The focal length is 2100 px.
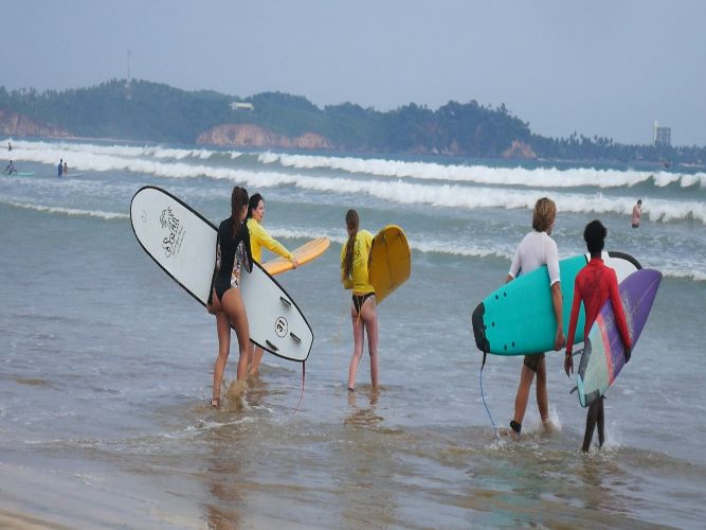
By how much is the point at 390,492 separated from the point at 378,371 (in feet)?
19.0

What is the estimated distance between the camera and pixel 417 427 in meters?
14.4

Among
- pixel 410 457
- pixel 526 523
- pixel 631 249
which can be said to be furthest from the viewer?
pixel 631 249

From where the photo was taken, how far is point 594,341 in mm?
12500

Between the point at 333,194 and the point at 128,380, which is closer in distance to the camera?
the point at 128,380

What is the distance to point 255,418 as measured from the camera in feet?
47.7

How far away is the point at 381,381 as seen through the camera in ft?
57.2

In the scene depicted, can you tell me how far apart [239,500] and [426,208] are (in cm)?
4635

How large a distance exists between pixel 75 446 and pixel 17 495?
274cm

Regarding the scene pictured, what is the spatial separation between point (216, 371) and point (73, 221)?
27169 millimetres

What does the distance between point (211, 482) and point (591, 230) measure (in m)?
2.99

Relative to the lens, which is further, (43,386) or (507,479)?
(43,386)

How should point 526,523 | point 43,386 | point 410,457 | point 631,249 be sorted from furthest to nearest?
point 631,249, point 43,386, point 410,457, point 526,523

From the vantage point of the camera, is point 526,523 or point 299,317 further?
point 299,317

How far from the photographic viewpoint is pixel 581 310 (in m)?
13.8

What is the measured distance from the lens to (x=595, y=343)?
12.5 metres

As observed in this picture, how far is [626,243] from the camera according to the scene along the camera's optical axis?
4140 cm

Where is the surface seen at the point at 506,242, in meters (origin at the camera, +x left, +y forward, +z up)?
(-2.90, 39.75, 0.43)

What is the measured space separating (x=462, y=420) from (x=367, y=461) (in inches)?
104

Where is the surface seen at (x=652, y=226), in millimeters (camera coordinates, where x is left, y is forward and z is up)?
(-6760, 47436, 872)

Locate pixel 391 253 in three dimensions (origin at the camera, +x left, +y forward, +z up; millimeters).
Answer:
(-313, 17266, 91)

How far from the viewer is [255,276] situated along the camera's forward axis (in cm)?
1556

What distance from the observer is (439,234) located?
4200 cm
